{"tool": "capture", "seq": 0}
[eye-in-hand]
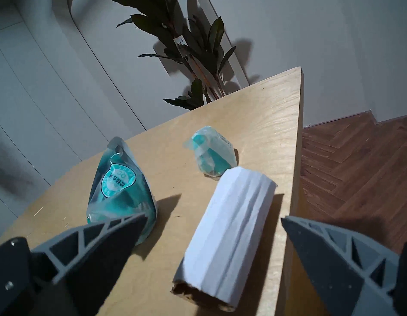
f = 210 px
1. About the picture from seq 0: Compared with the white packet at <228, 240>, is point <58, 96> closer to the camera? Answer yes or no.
no
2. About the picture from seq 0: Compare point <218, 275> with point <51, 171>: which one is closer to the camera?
point <218, 275>
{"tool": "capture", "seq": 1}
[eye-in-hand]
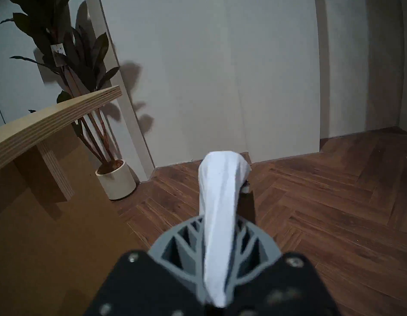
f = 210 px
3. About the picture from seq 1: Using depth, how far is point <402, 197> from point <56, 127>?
1.32 metres
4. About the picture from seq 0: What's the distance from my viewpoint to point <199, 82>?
1.25 metres
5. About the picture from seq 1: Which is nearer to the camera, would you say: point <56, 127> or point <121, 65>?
point <56, 127>
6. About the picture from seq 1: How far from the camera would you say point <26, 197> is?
0.24 metres
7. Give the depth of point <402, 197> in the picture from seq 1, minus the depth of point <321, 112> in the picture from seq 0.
-0.67 metres
